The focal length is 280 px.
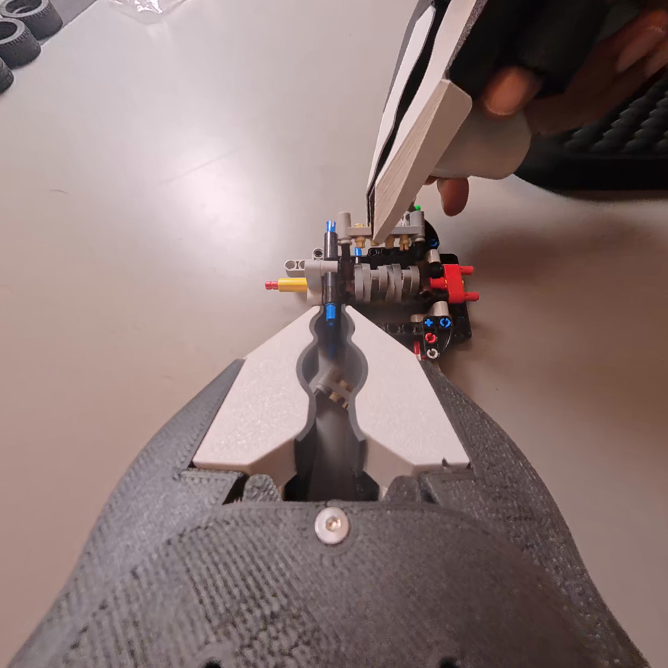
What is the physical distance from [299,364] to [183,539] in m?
0.054

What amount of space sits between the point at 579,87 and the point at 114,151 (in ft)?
0.951

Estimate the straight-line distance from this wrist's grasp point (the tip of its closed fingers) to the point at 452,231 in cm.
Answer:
10.6

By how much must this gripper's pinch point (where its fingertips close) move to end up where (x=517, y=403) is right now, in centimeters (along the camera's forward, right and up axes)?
(0.0, 10.0, -5.2)

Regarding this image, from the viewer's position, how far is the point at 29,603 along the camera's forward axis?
11.9 cm

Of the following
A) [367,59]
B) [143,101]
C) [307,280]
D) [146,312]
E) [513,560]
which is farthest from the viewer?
[367,59]

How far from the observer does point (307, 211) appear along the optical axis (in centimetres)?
19.7

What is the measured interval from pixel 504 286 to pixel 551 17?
119 millimetres

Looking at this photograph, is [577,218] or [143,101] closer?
[577,218]

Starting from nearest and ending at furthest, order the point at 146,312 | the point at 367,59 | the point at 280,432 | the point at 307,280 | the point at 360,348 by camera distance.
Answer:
the point at 280,432, the point at 360,348, the point at 307,280, the point at 146,312, the point at 367,59

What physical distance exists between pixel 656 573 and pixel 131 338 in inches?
11.24

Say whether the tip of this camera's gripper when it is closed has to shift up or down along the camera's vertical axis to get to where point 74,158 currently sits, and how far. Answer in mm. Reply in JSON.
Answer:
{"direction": "up", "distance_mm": 116}

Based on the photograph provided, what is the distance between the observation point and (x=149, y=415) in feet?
0.483

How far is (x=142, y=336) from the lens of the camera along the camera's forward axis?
6.39 inches

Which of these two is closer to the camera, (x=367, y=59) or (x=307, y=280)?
(x=307, y=280)

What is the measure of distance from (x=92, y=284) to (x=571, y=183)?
0.331 meters

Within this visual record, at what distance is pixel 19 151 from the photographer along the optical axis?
0.210m

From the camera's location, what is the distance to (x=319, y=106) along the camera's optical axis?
23.4 centimetres

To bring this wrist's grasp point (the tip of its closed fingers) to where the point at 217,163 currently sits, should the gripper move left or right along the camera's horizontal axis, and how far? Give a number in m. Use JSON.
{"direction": "left", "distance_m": 0.087}

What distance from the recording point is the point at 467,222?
19.5cm

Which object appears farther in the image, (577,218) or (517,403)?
(577,218)

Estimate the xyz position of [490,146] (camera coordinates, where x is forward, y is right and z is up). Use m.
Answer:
(0.124, 0.069, 0.083)

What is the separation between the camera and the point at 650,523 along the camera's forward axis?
133mm

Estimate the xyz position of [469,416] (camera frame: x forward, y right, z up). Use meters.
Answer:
(0.076, 0.037, -0.022)

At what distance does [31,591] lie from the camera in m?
0.121

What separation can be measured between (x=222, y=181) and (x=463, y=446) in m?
0.224

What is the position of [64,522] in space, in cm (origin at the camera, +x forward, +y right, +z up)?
(13.0, -12.5, -8.7)
